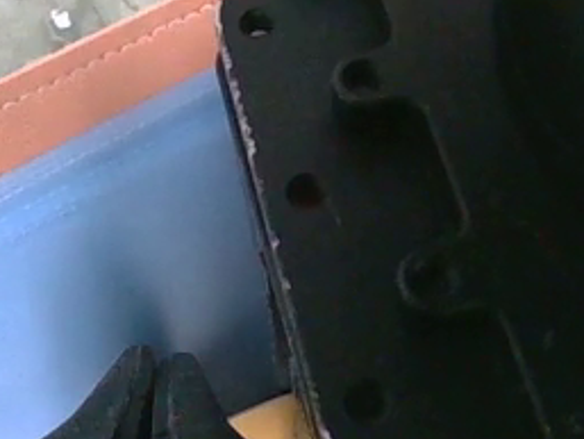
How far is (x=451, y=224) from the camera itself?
0.08 meters

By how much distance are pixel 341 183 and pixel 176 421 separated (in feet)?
0.13

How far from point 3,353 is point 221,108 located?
50 millimetres

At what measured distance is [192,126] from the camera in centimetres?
13.6

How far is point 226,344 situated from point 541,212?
0.08 metres

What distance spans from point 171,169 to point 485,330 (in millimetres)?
74

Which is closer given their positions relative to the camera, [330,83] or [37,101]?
[330,83]

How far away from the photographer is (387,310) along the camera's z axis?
0.07m

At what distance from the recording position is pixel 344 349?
74 mm

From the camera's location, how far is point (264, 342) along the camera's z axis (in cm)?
15.2

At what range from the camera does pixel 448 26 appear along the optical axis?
0.08m

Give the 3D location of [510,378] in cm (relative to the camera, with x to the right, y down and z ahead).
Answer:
(1.7, 1.2, 7.1)

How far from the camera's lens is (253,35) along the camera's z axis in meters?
0.09

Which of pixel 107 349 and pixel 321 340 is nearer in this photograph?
pixel 321 340

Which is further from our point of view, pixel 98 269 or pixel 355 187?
pixel 98 269

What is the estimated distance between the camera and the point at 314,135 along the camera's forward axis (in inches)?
3.27

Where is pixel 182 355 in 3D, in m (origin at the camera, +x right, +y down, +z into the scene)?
(-0.018, 0.022, 0.141)

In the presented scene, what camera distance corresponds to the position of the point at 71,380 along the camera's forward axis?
138mm

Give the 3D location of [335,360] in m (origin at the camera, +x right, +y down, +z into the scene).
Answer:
(0.003, 0.012, 0.073)
